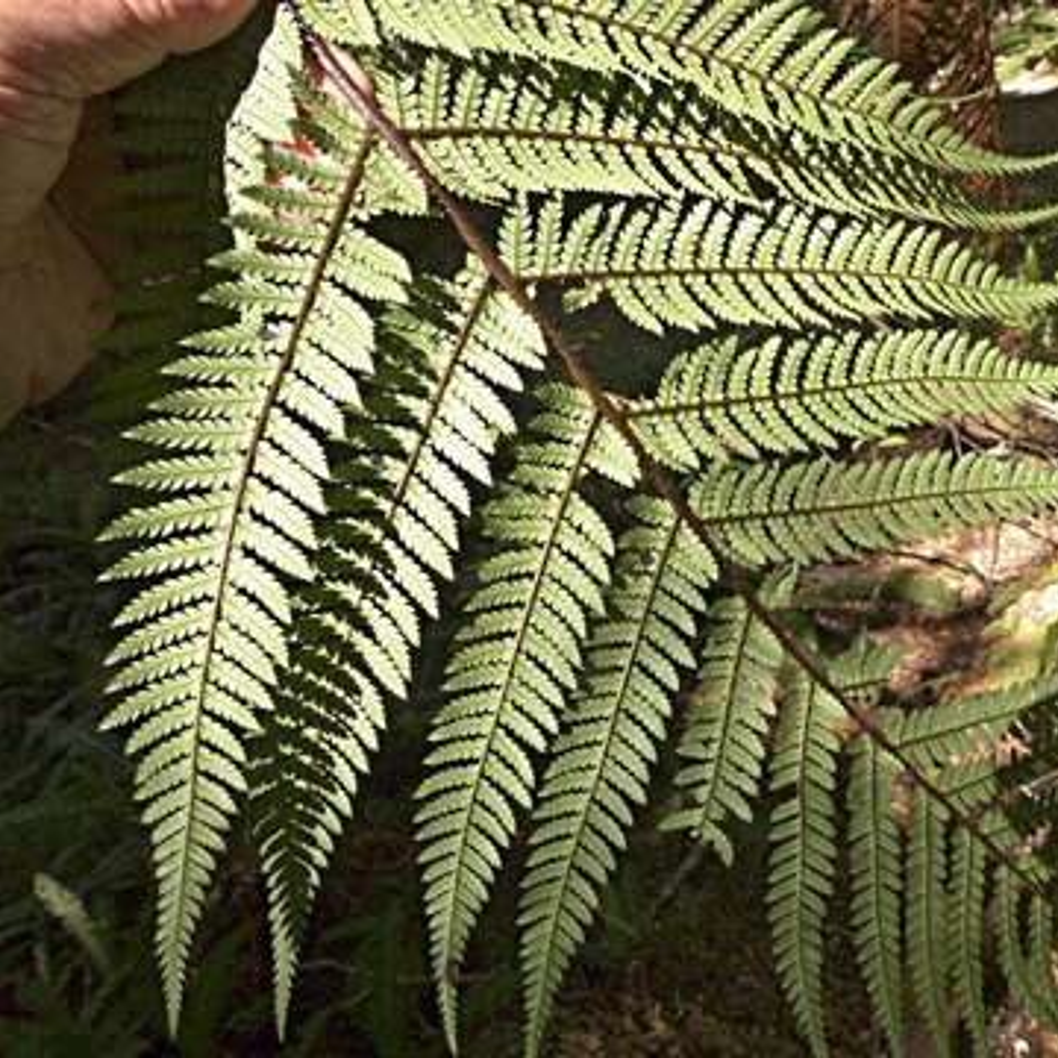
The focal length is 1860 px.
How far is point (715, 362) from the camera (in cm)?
47.5
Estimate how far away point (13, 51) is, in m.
0.52
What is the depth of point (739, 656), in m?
0.47
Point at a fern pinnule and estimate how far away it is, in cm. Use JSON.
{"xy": [648, 148], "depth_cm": 47.5}
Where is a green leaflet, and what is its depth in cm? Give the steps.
Pixel: (239, 527)
Edge pixels: (168, 1003), (336, 121)
Size in pixels = √((336 - 168)² + (1003 - 121)²) = 898 px
Real size ≈ 21.9 cm
Depth = focal length · real size / size in pixels = 1860 · 21.9 / 898 = 45.4 cm
